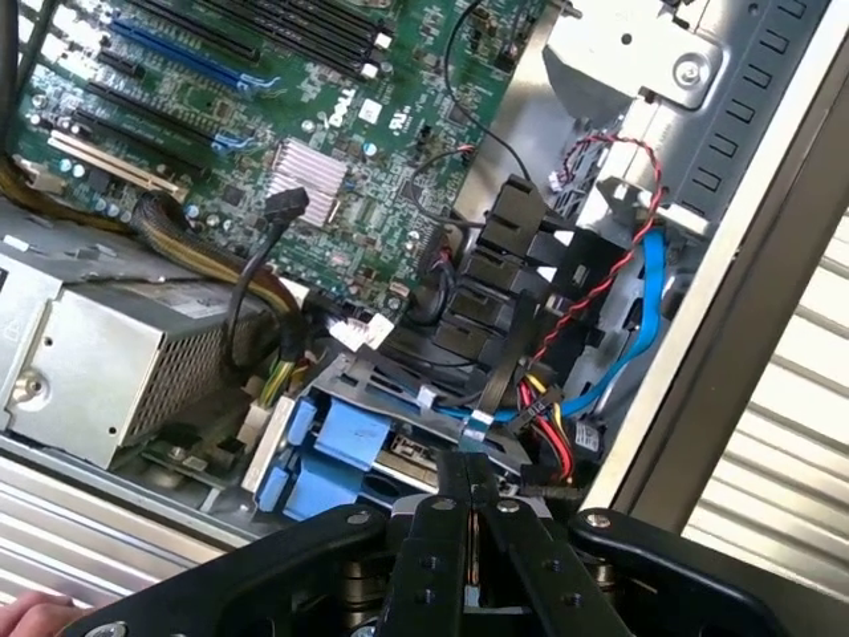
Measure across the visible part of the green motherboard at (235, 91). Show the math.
Actual size ≈ 28.6 cm
Endpoints: (52, 25), (465, 175)
Apparent size = √((465 − 52)² + (175 − 25)²) = 439 px
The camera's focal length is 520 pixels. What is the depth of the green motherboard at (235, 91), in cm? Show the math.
Depth = focal length × actual size ÷ apparent size = 520 × 28.6 ÷ 439 = 33.9 cm
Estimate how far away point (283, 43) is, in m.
0.339
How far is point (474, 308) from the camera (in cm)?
28.2
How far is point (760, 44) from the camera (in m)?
0.266
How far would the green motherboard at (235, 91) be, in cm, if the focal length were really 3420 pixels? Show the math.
Depth = focal length × actual size ÷ apparent size = 3420 × 28.6 ÷ 439 = 222.8 cm
